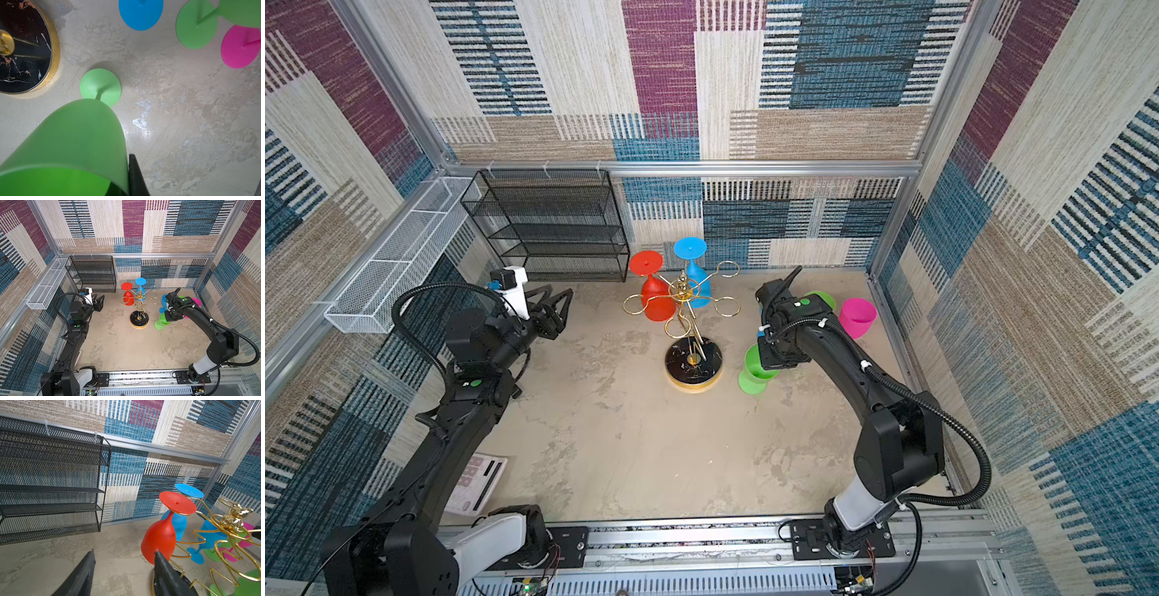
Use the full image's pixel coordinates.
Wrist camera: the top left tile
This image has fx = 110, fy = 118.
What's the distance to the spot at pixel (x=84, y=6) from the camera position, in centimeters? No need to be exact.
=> Somewhere near 19 centimeters.
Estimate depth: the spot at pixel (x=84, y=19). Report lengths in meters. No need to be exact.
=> The camera is 0.19 meters from the spot at pixel (x=84, y=19).
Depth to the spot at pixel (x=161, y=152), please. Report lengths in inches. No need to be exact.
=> The spot at pixel (x=161, y=152) sits about 10 inches away.
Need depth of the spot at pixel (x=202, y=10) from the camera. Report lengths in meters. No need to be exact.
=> It's about 0.20 meters away.
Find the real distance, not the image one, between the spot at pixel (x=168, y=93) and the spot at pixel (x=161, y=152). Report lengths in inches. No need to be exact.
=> I'd say 5 inches.
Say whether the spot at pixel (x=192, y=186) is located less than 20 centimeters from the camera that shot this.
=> No.
